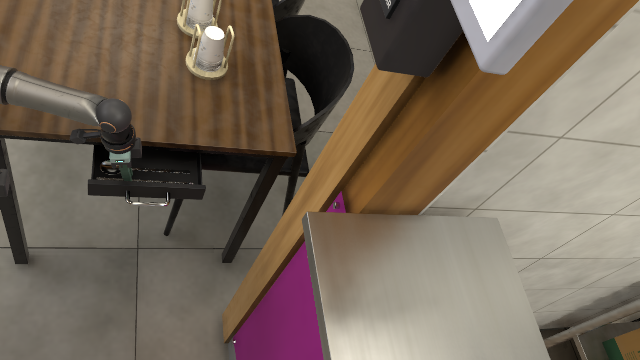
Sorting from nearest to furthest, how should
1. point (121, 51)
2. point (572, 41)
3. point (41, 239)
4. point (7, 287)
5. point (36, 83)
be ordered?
point (572, 41)
point (36, 83)
point (121, 51)
point (7, 287)
point (41, 239)

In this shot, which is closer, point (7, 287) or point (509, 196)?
point (509, 196)

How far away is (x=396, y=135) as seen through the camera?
0.80 meters

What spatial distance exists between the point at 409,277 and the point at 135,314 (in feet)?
3.79

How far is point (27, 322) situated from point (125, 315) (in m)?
0.28

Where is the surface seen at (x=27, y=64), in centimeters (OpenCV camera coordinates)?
(-67.7, -26.8, 120.1)

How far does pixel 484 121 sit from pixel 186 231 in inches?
55.85

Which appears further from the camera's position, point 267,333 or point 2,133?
point 267,333

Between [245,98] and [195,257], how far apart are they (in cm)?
74.2

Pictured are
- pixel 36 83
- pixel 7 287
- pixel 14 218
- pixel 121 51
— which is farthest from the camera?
pixel 7 287

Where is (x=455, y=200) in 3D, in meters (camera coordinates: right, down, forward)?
(0.268, 0.041, 1.025)

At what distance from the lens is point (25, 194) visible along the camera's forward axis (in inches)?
70.01

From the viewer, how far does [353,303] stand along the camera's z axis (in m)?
0.80

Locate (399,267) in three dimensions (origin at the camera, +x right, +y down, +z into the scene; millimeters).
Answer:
(133, 146, 868)

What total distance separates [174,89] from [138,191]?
283mm

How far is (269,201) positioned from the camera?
2112 millimetres

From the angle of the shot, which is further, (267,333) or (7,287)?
(7,287)

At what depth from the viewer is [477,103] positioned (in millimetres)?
684

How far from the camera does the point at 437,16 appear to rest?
1.954 feet

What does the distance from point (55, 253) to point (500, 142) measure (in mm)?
1477

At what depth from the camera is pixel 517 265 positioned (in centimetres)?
144.0

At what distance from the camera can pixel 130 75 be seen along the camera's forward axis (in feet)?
4.23

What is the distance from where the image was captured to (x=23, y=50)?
121.8 cm
